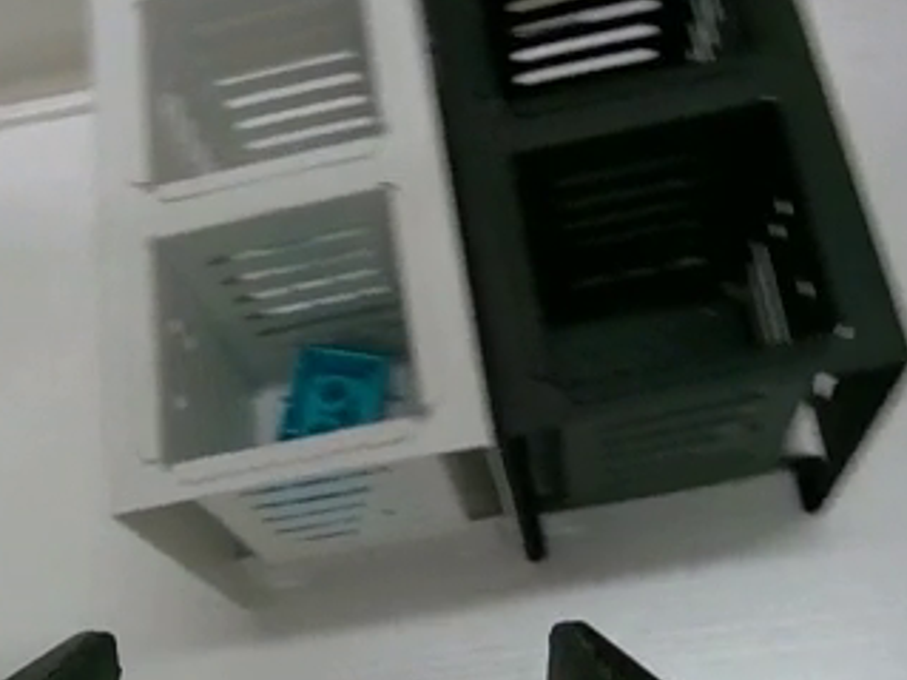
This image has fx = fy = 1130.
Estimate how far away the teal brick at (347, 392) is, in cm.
41.0
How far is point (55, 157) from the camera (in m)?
0.518
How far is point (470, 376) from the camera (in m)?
0.301
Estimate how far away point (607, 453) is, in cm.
34.4
